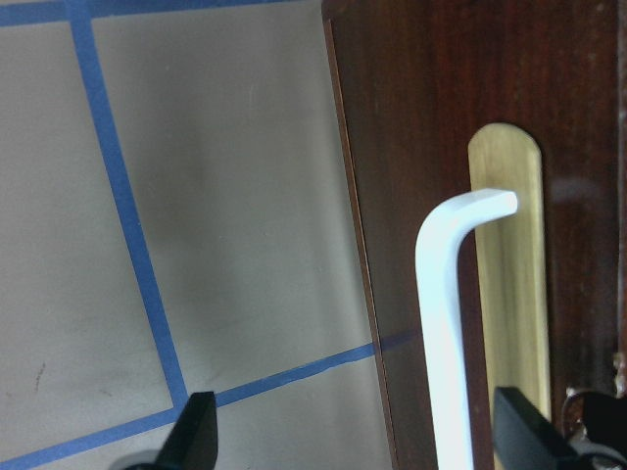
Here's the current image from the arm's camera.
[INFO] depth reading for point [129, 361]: 11 inches
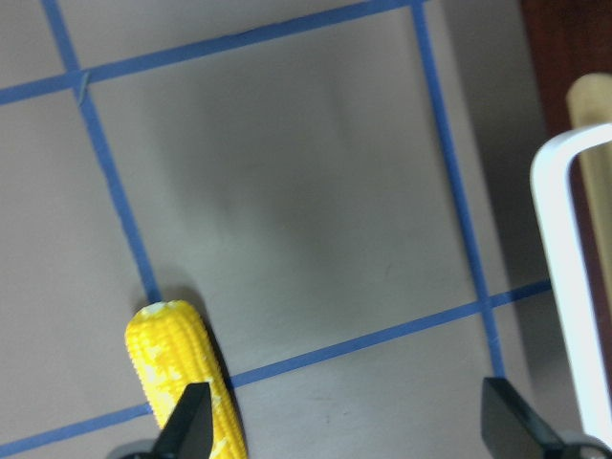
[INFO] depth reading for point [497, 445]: 5 inches
